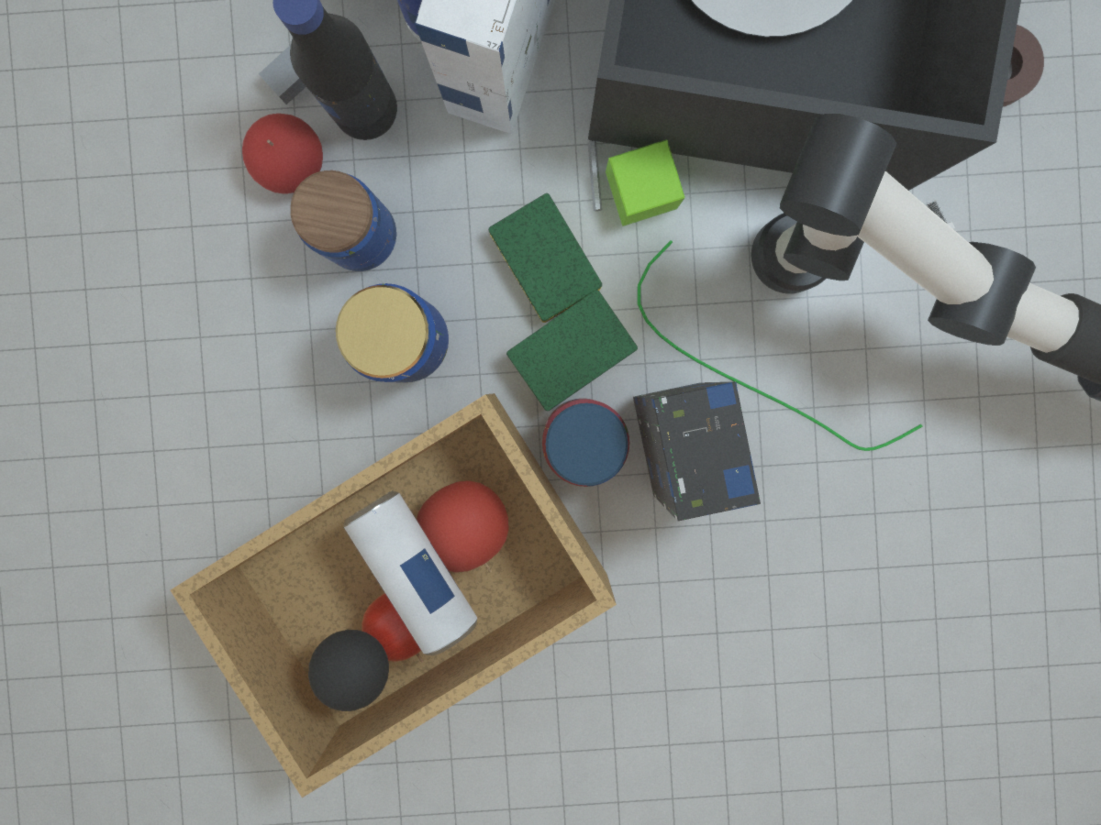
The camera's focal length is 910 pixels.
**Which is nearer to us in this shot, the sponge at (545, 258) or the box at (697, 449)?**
box

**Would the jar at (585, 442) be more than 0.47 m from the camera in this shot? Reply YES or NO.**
YES

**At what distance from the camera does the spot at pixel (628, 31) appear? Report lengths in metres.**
0.839

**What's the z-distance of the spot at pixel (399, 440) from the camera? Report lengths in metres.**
0.853

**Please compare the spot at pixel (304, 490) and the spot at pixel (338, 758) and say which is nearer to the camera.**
spot at pixel (338, 758)

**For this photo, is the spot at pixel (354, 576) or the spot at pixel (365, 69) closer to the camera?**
spot at pixel (365, 69)

